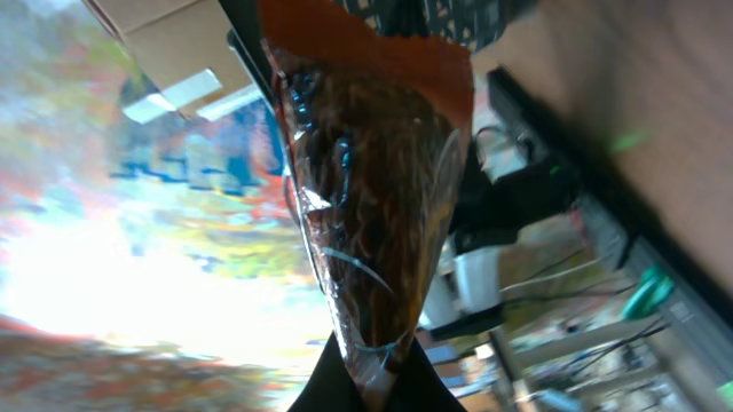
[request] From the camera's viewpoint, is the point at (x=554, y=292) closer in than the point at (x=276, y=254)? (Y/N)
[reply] N
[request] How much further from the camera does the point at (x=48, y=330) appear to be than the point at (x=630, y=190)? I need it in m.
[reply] approximately 1.05 m
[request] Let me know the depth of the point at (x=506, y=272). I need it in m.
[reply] approximately 1.67 m
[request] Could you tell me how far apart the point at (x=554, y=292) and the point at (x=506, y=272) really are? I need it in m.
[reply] approximately 0.36 m
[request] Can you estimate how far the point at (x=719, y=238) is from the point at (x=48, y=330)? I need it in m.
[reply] approximately 1.88 m
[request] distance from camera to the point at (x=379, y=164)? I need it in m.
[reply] approximately 0.07 m
